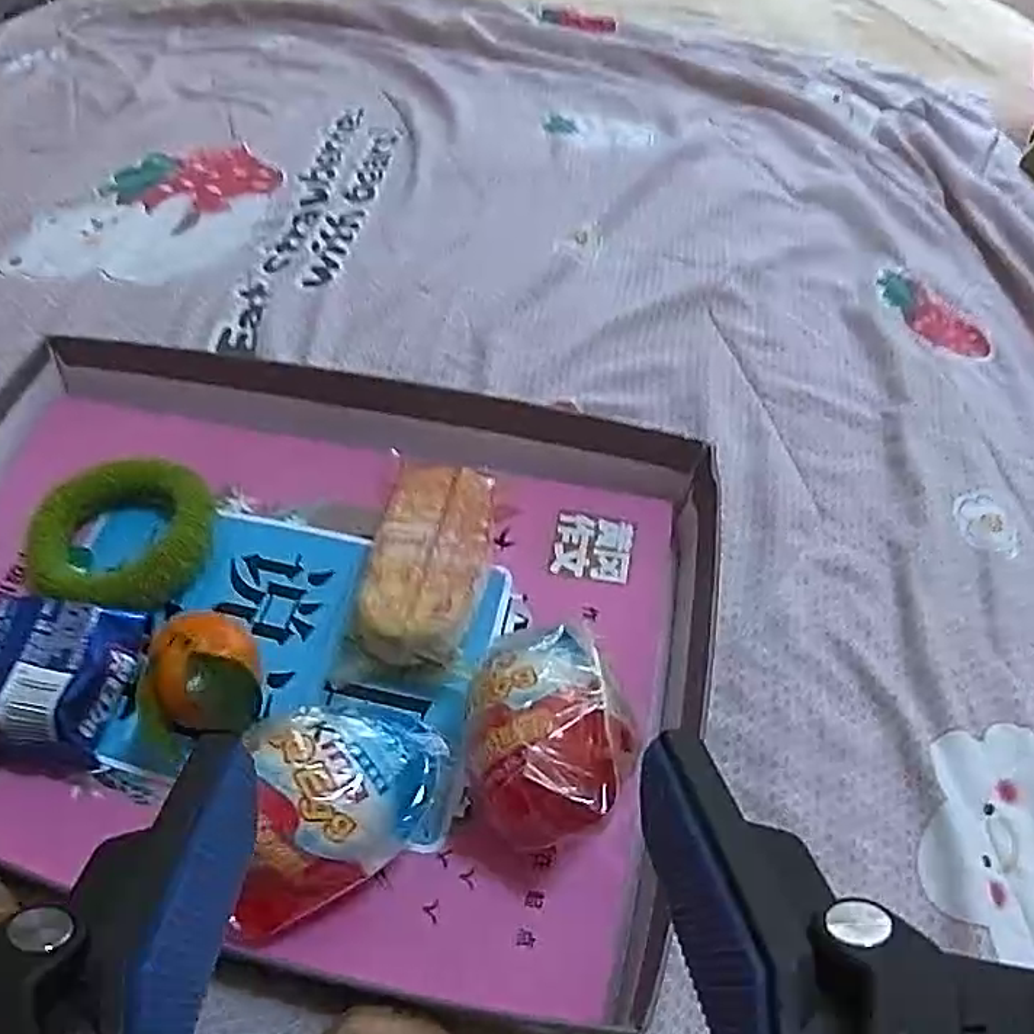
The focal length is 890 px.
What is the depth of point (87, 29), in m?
0.723
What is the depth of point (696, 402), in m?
0.394
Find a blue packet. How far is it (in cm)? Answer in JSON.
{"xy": [47, 671], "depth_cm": 27.0}
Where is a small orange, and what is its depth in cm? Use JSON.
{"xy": [201, 658], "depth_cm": 26.6}
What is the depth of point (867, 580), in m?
0.332
